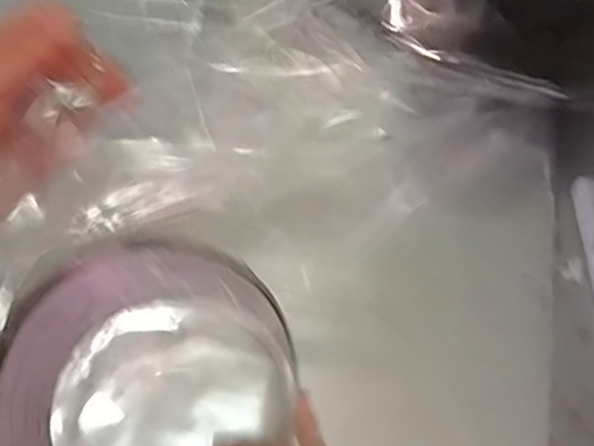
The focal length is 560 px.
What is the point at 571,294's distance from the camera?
521 millimetres

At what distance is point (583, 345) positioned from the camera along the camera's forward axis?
0.496m

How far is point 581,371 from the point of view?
1.594ft

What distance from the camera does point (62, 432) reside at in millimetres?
393

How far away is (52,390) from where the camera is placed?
15.84 inches

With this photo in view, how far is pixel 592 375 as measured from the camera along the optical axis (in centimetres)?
48.6

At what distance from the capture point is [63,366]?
0.414 m

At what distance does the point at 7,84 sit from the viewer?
0.237 metres
